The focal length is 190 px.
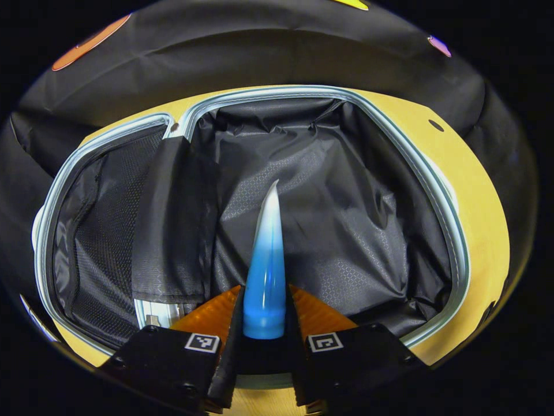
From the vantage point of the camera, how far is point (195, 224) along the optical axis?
0.121 meters

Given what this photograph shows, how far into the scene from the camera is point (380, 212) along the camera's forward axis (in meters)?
0.155

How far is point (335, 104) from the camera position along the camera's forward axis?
19.1cm

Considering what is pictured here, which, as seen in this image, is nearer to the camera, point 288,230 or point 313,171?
point 288,230

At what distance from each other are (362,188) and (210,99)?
20.2 centimetres

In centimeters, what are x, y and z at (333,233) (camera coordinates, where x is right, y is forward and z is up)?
(5.0, 15.5, -2.5)

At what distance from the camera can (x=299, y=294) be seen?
117mm

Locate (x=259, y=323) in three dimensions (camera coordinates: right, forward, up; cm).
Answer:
(-0.9, 9.0, -7.9)

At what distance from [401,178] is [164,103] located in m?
0.448

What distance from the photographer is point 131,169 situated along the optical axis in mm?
145

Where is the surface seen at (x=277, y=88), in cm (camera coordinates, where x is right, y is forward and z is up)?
(0.3, 17.9, 16.5)

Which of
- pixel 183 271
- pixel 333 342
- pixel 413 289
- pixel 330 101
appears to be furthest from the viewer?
pixel 330 101

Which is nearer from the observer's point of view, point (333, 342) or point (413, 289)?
point (333, 342)

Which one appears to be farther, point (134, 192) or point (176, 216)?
point (134, 192)

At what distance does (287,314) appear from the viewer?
0.304ft

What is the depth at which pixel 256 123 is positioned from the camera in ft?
0.668

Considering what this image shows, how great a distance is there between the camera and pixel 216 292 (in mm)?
129

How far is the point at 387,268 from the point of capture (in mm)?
135

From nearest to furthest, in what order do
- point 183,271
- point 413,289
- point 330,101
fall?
point 183,271, point 413,289, point 330,101

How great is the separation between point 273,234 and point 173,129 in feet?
0.479

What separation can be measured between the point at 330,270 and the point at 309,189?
3.47 inches

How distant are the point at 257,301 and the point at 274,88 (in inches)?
9.67

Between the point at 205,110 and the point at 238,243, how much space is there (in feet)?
0.554
